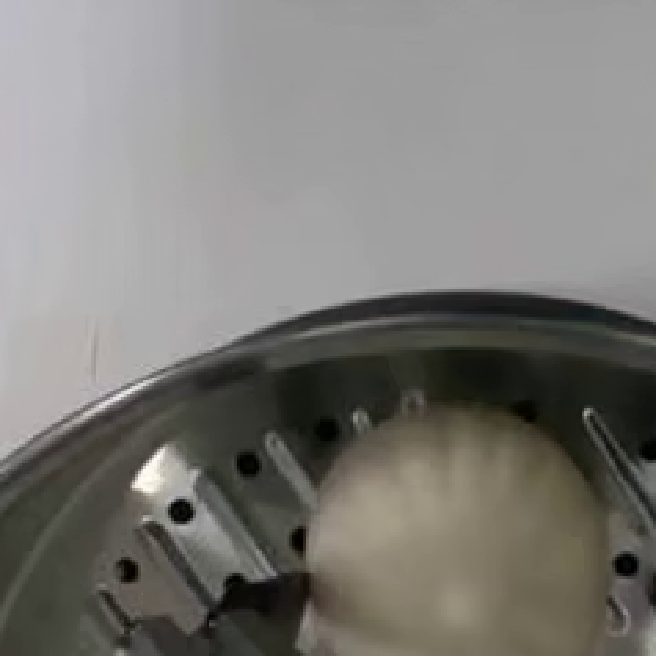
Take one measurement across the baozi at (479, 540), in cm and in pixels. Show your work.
True span ≈ 7.3 cm
Opposite edges: (307, 540), (610, 540)
Span in pixels = 610 - 307 = 303 px
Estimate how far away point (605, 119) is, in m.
0.372
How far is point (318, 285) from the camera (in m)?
0.382
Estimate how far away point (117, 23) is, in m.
0.369
